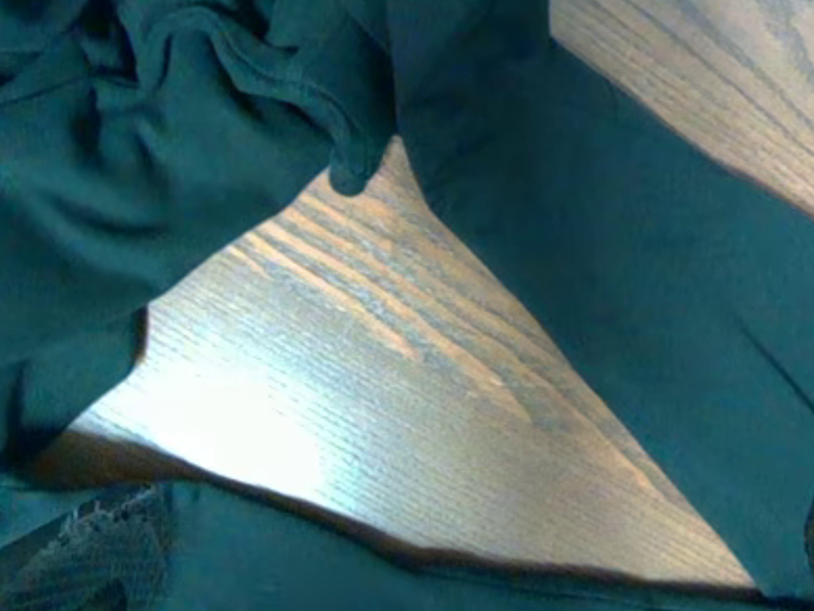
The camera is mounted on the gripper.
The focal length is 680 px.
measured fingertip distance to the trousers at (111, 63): 25 centimeters
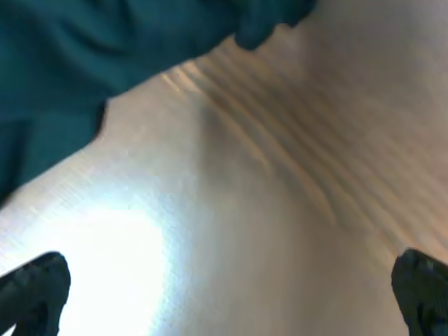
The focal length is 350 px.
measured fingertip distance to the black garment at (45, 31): 18 centimeters
